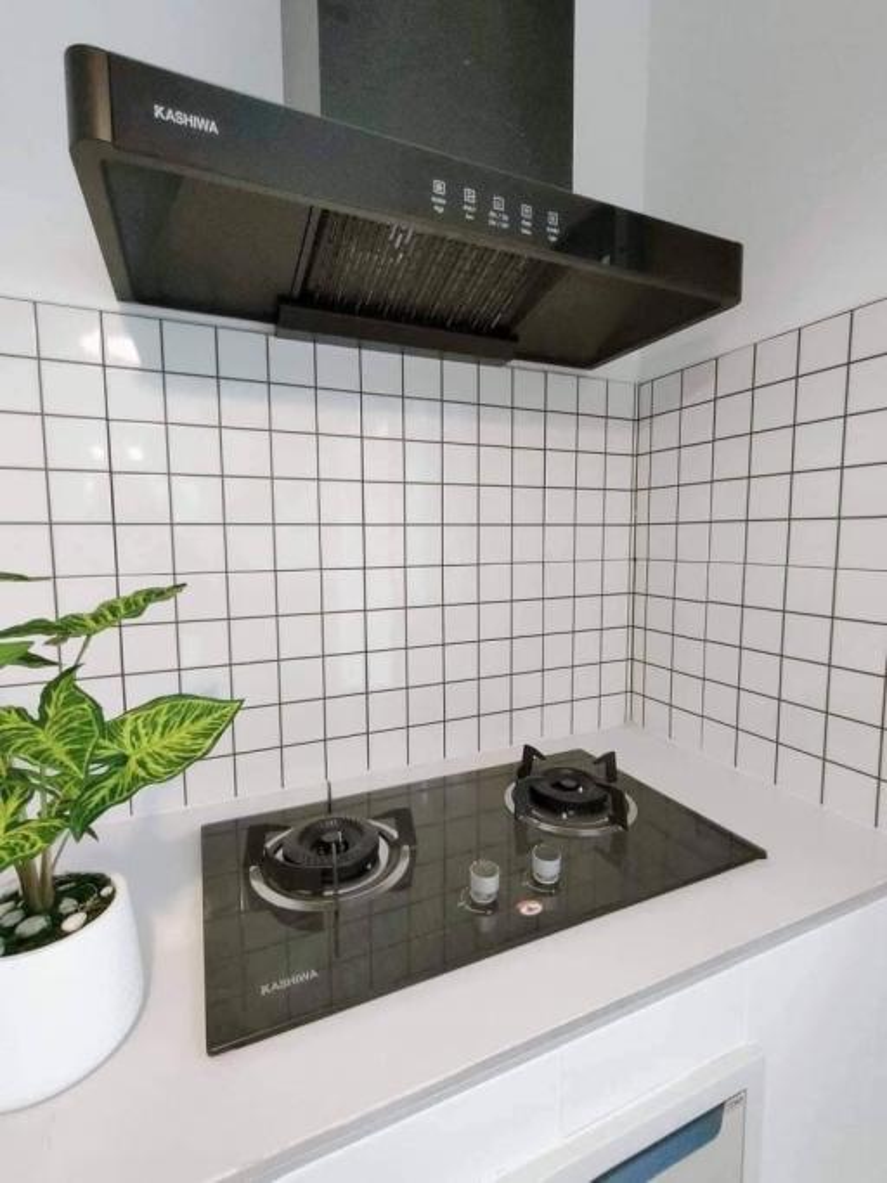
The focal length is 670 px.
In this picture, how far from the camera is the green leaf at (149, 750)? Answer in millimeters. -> 549 millimetres from the camera.
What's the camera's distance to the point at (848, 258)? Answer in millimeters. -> I'd estimate 875 millimetres.
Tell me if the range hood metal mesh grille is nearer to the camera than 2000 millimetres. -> yes
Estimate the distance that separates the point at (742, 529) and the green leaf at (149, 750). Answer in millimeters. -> It's about 885 millimetres.
